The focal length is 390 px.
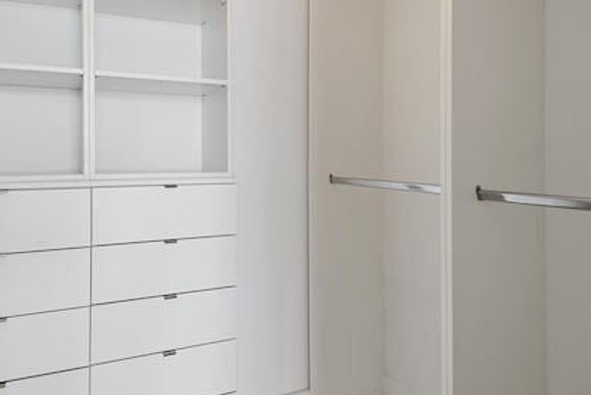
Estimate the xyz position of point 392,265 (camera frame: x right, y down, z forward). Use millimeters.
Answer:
(471, 331, 2146)

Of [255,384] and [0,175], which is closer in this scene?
[0,175]

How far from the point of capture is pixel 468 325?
1428mm

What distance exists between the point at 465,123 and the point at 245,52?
95 cm

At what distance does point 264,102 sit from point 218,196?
1.63ft

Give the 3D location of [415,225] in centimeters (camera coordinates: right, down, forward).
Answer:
(56, 12, 203)

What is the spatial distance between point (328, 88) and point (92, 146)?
1116 mm

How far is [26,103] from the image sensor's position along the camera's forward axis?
154 centimetres

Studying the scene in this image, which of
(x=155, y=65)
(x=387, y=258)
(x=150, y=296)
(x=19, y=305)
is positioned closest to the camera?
(x=19, y=305)

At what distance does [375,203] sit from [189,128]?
1037mm

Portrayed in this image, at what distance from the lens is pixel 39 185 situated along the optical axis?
1282 millimetres

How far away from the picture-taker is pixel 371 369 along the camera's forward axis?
7.22 feet

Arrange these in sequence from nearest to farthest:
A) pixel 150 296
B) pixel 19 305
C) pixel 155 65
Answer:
pixel 19 305
pixel 150 296
pixel 155 65

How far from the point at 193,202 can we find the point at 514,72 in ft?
4.19

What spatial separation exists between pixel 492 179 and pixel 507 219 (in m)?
0.16

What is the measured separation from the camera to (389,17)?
2.05 metres

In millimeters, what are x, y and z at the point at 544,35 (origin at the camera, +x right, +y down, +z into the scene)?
(886, -599, 1527)

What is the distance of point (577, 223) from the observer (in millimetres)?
1537

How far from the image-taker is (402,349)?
2.15 meters

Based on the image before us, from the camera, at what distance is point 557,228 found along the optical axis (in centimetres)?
158

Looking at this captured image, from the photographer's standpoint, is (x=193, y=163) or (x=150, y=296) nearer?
(x=150, y=296)

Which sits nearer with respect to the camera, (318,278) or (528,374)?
(528,374)

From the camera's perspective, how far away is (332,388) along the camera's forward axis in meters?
2.06
